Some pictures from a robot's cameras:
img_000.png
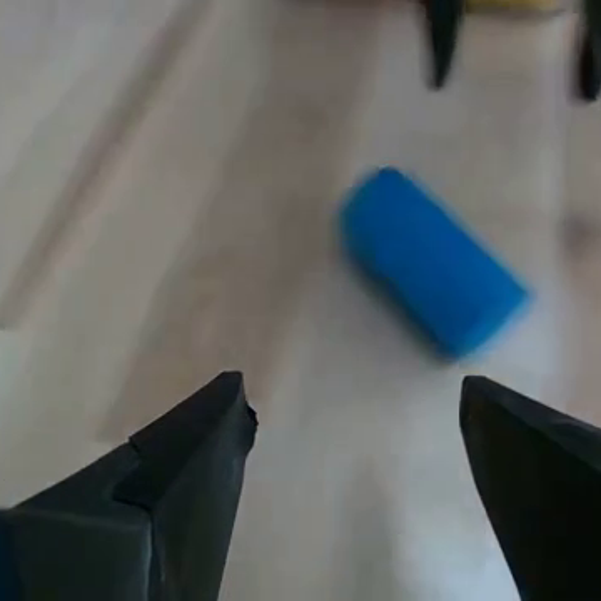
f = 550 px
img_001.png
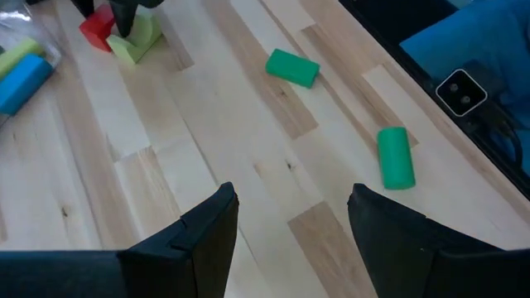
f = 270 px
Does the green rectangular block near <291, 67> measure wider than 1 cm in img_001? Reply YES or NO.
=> YES
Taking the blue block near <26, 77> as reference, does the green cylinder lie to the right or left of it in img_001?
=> Right
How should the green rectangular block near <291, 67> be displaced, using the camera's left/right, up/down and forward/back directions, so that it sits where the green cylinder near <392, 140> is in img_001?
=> Right by 9.9 cm, down by 9.0 cm, back by 5.0 cm
